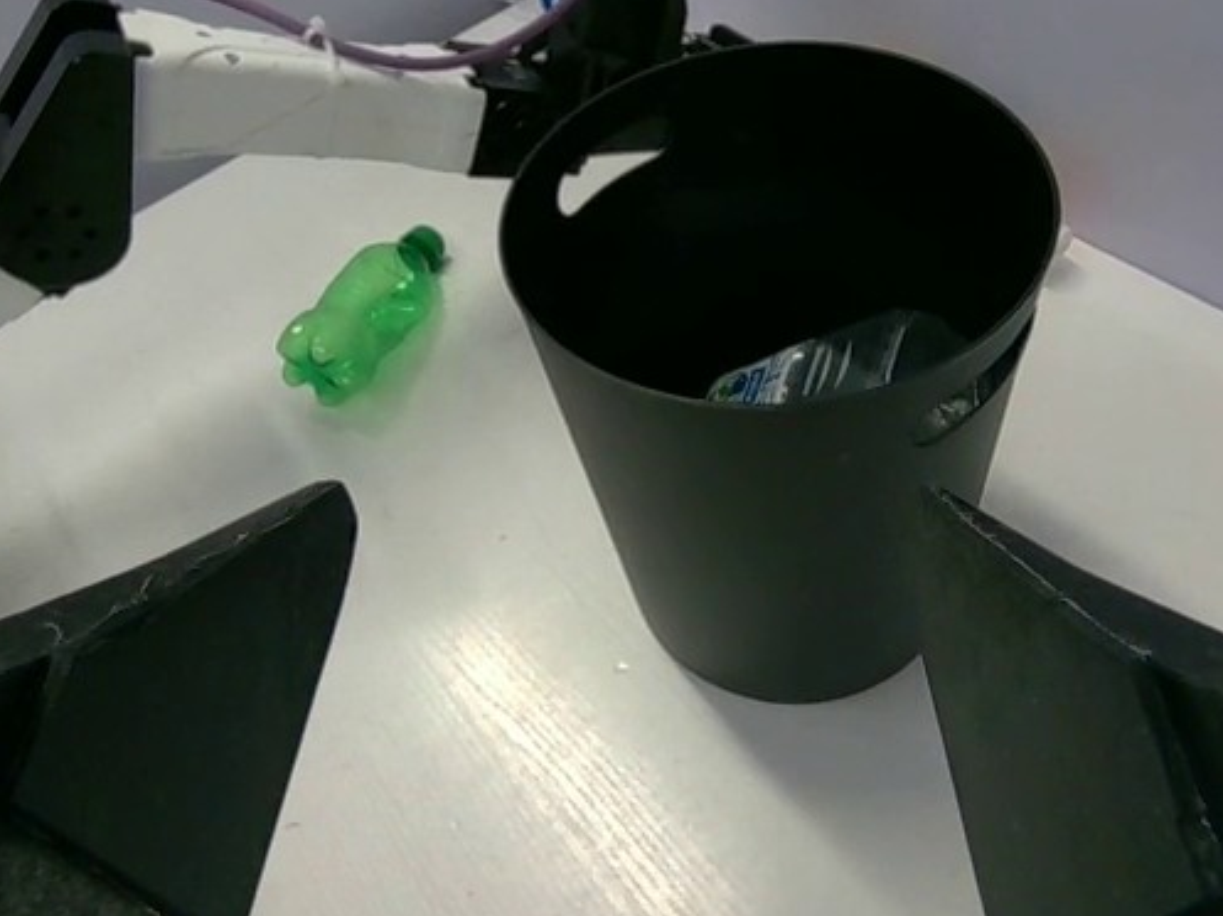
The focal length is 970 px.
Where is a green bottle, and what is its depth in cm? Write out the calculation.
Position in the image: (335, 345)
Edge pixels: (333, 281), (400, 343)
Size in the image = √((400 − 333)² + (343 − 281)²) = 91 px
True size ≈ 6.0 cm
Distance from the camera = focal length × true size ÷ size in the image = 970 × 6.0 ÷ 91 = 64.0 cm
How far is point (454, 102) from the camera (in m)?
0.521
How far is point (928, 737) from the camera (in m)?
0.454
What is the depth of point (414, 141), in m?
0.524
